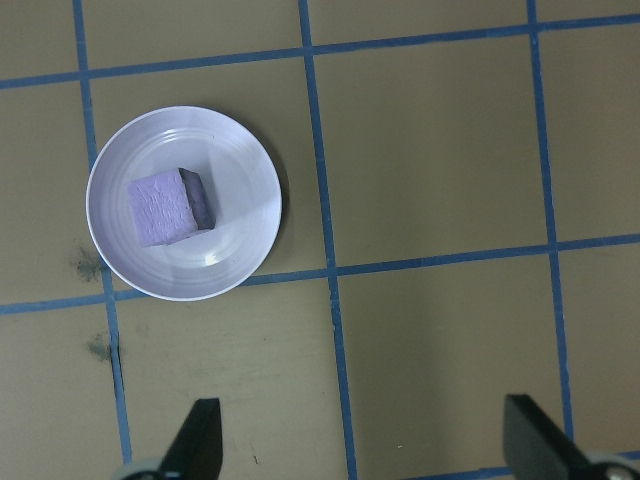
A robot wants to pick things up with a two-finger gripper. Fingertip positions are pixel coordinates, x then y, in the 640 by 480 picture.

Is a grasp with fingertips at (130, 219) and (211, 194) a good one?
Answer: Yes

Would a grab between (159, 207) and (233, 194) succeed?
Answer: No

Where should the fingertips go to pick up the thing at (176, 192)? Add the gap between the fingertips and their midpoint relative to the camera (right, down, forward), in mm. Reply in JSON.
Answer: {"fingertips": [[147, 172], [199, 243]], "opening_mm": 87, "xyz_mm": [-152, -29, 462]}

